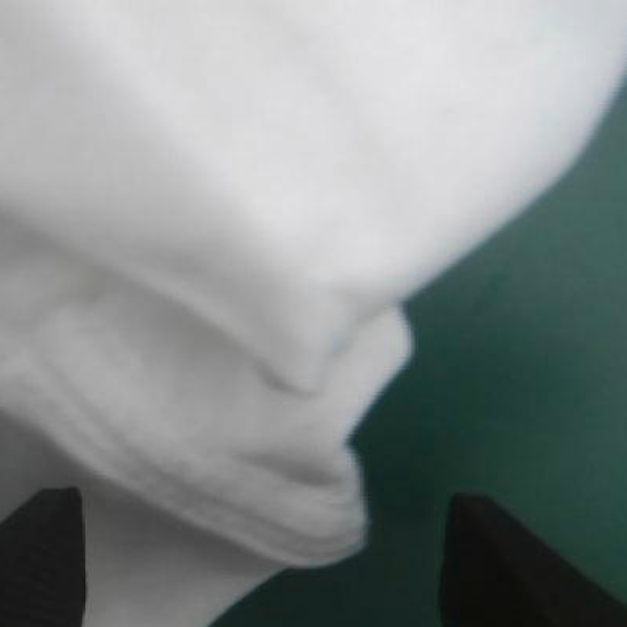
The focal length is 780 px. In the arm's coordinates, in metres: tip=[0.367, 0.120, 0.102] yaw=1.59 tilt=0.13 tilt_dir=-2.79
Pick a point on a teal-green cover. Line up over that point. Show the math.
Teal-green cover: pixel (581, 386)
Where the gripper would land: (267, 502)
Error right in the image ≈ 0.052 m
Error up in the image ≈ 0.023 m
Image right, in the arm's axes = (cos(yaw), sin(yaw)) = (cos(1.59), sin(1.59)) = (-0.019, 1.000)
Image up, in the arm's axes = (-sin(yaw), cos(yaw)) = (-1.000, -0.019)
Move = error right * image right + error up * image up = 0.052 * (-0.019, 1.000) + 0.023 * (-1.000, -0.019) = (-0.024, 0.052) m
Goal = tip + move = (0.367, 0.120) + (-0.024, 0.052) = (0.343, 0.172) m
Distance to move = sqrt((-0.024)^2 + 0.052^2) = 0.057 m
Lined up already (within 0.02 m)? 0.057 >= 0.02, so no
